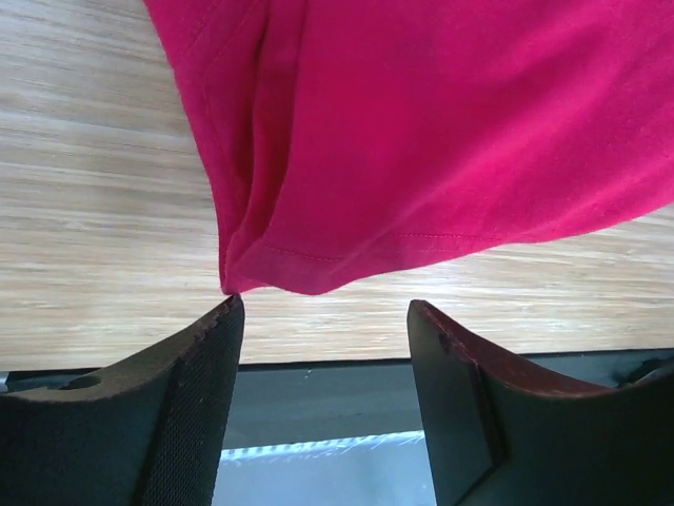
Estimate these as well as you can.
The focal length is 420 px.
1. How far do I need to slide sideways to line up with the cloth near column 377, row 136? Use cm.
Right by 1.5 centimetres.
2. Still short of the cloth after the jaws advance 4.8 centimetres straight ahead?
A: No B: Yes
A
